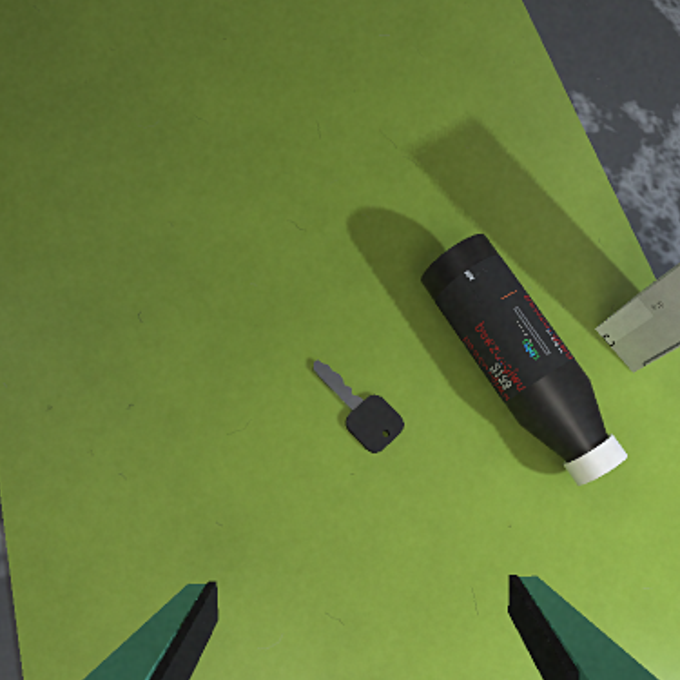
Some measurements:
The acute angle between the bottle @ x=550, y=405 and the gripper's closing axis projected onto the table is 58 degrees.
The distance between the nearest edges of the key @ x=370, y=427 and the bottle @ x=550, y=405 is 5.2 centimetres.
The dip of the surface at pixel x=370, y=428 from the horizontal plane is 0 degrees.
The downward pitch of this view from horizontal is 64 degrees.
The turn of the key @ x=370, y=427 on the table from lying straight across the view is 46 degrees.
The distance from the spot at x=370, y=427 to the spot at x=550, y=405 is 9.2 centimetres.
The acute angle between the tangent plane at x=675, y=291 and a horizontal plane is 90 degrees.
